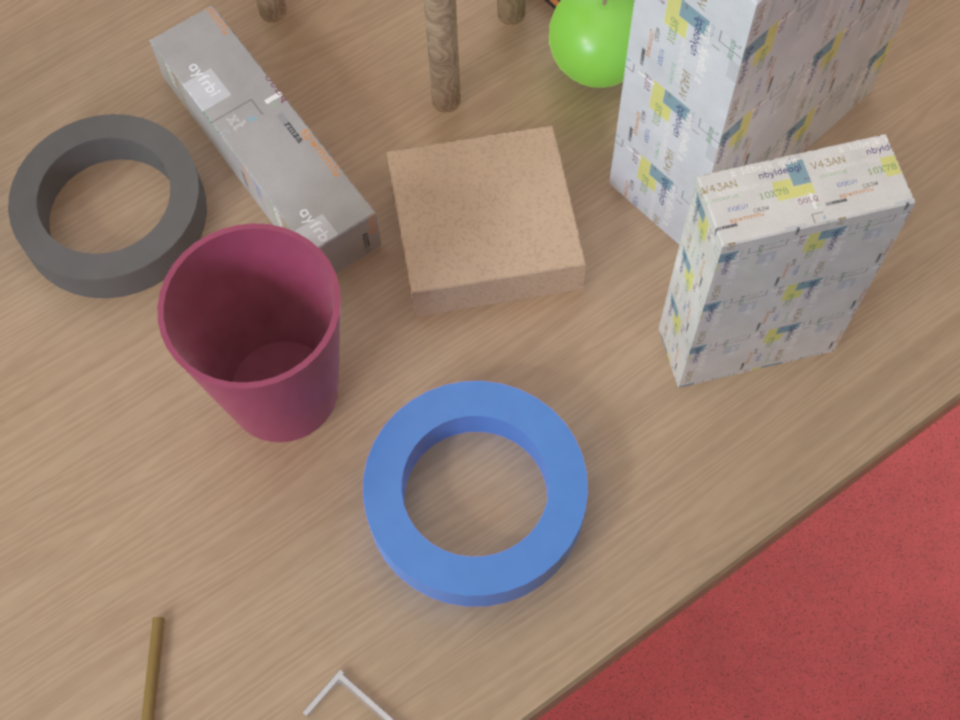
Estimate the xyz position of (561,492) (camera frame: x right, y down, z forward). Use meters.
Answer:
(0.042, 0.068, 0.693)

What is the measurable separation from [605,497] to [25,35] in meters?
0.462

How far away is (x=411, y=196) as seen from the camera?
75.6cm

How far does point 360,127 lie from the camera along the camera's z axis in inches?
31.94

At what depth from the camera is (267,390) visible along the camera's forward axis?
0.635 meters

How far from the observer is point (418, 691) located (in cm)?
67.8

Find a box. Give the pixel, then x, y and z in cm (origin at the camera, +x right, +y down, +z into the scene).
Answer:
(265, 138), at (-12.1, -12.5, 76.4)

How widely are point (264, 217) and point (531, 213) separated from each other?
0.520 ft

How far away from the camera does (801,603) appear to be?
51.37 inches

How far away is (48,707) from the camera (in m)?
0.677

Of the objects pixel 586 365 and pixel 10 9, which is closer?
pixel 586 365

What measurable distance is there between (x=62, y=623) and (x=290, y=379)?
0.189m

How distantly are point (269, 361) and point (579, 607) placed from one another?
21.6 centimetres

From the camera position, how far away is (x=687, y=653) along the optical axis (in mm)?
1287

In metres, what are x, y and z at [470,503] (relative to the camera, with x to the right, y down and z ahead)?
(-0.005, 0.076, 0.716)

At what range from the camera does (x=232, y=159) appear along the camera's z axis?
0.778 m

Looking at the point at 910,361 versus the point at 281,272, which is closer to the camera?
the point at 281,272

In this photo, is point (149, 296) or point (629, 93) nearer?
point (629, 93)
